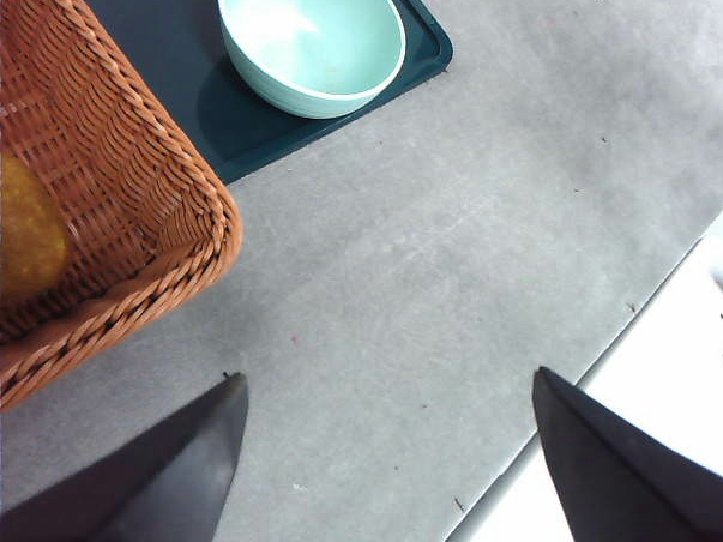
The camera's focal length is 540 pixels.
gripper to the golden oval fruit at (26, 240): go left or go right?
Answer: Hmm, left.
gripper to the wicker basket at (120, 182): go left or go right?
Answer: Hmm, left.
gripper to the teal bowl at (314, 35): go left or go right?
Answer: Hmm, left.
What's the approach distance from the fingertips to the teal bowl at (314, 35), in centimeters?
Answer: About 32.7 centimeters, forward only.
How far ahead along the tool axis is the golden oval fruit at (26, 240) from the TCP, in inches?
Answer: 4.9 inches forward.
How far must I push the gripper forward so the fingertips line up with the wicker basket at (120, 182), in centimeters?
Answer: I'd say 18.9 centimeters.
